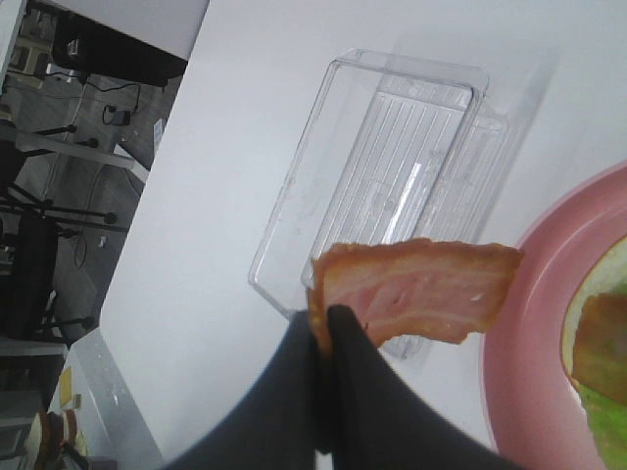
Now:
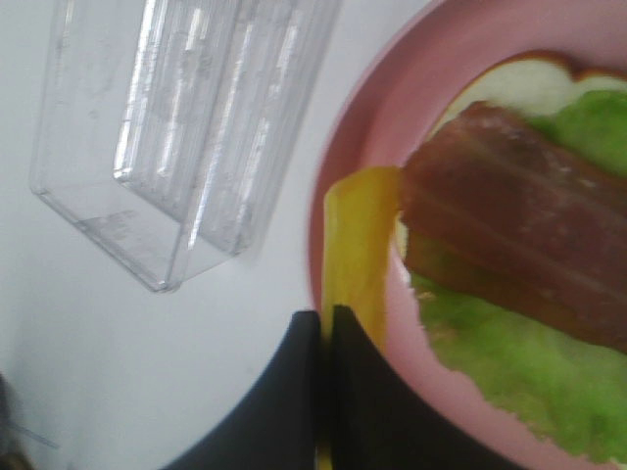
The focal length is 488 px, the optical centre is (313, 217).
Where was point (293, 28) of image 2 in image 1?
[469, 185]
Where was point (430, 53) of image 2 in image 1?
[595, 211]
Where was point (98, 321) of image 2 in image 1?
hidden
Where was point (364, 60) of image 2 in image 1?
[533, 211]
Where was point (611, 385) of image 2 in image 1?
out of view
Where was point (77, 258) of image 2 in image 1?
[252, 347]
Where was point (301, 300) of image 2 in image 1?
[459, 405]
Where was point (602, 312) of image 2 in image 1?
out of view
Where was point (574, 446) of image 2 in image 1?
out of view
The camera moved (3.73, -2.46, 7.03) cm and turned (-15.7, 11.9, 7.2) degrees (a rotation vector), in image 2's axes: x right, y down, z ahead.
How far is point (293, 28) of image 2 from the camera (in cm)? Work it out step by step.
In image 1: (469, 185)
Lens distortion: small
Corrected for the turn = (469, 185) rotated by (15.7, -11.9, -7.2) degrees = (355, 35)
Parallax in x = 355 - 293 = 62 px
Pixels from centre = 355 - 313 = 42 px
Depth = (focal length * move right - pixels from centre * move ahead) / parallax = (488 * 3.73 - 42 * 7.03) / 62 = (1820.24 - 295.26) / 62 = 1524.98 / 62 = 24.6 cm
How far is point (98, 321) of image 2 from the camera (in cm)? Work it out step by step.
In image 1: hidden, so can't triangulate
Depth by eye ~ 36.8 cm
